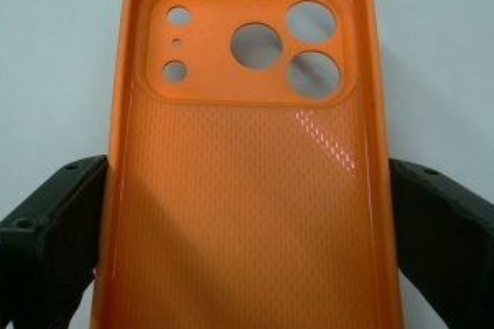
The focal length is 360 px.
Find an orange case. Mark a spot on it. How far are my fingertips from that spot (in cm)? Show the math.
Where the fingertips would meet: at (237, 177), depth ≈ 11.2 cm
Orange case: at (249, 245), depth ≈ 8.7 cm
Ahead = object depth − fingertip depth = 8.7 − 11.2 = -2.5 cm
Right of the fingertips ≈ 0.1 cm
Down from the fingertips ≈ 1.5 cm
Distance = √(ahead² + right² + down²) = √((-2.5)² + 0.1² + 1.5²) = 2.9 cm
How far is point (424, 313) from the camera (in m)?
0.100
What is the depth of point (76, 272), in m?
0.072
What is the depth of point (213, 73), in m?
0.098
